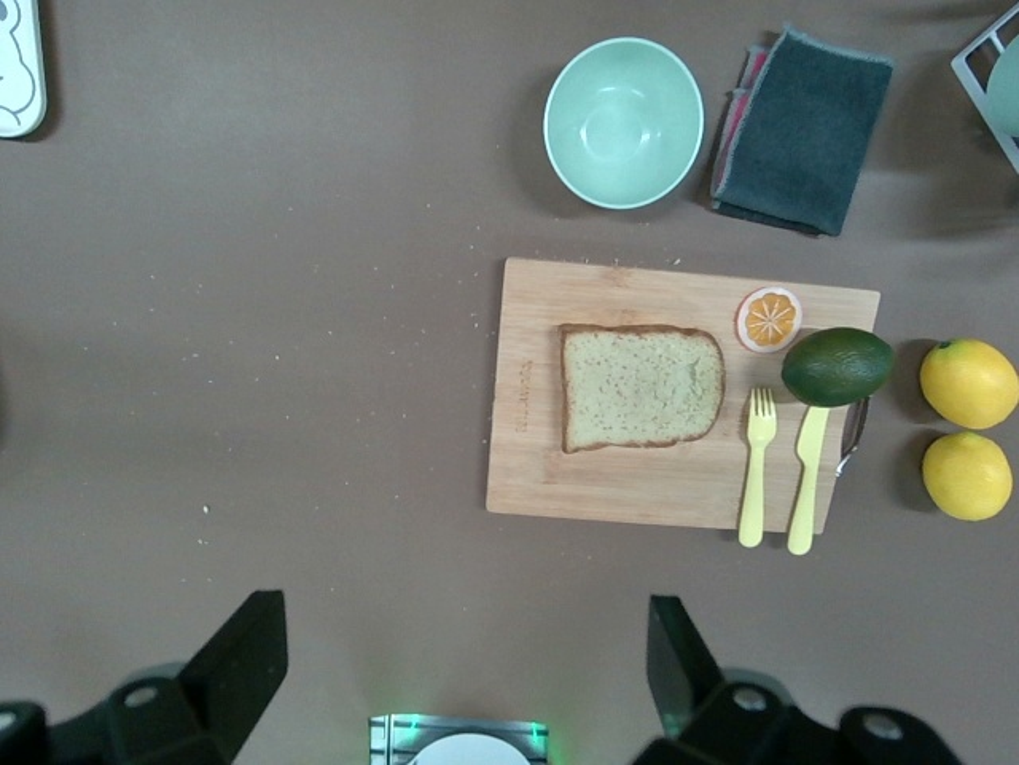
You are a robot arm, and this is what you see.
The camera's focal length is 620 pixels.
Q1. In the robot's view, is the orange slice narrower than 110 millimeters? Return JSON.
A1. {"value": true}

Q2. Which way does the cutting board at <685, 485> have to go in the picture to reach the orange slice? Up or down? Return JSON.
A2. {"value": "up"}

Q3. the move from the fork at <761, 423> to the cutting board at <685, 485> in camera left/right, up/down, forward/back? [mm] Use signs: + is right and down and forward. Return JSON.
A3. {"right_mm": -61, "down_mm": 60, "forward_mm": 29}

